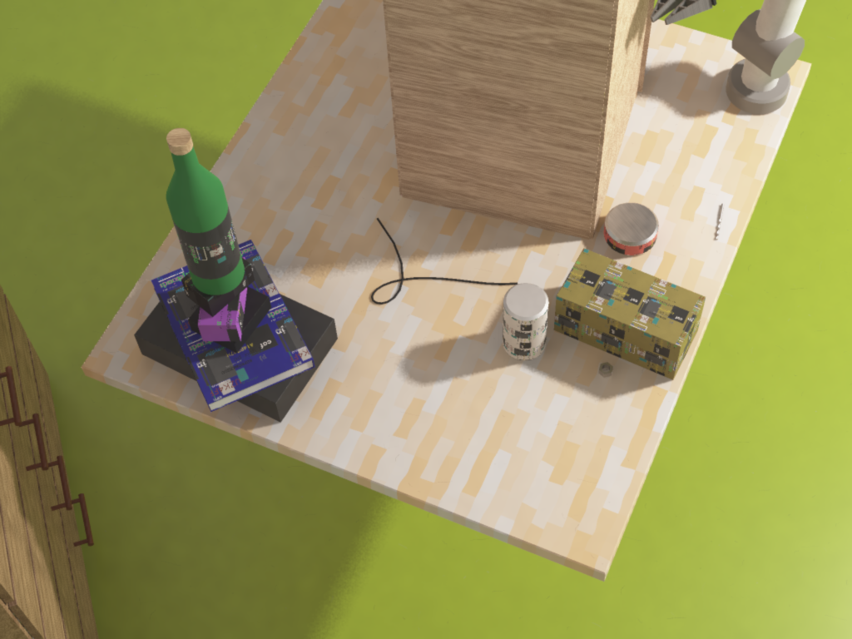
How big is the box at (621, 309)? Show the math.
Actual span ≈ 20.6 cm
Opposite edges: (562, 285), (692, 339)
Span in the image = √((692 − 562)² + (339 − 285)²) = 141 px
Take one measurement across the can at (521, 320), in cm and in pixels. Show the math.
Actual span ≈ 6.3 cm
Opposite edges: (503, 320), (547, 322)
Span in the image = √((547 − 503)² + (322 − 320)²) = 44 px
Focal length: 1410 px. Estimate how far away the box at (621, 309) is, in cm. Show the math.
Depth = focal length × actual span / span in the image = 1410 × 20.6 / 141 = 206.0 cm
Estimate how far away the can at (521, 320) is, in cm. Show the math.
Depth = focal length × actual span / span in the image = 1410 × 6.3 / 44 = 201.9 cm
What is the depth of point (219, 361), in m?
2.070
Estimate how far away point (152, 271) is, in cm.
226.1
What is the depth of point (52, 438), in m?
2.713
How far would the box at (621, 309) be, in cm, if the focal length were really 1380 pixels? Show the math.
Depth = focal length × actual span / span in the image = 1380 × 20.6 / 141 = 201.6 cm
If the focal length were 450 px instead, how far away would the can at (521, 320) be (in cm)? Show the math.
Depth = focal length × actual span / span in the image = 450 × 6.3 / 44 = 64.4 cm
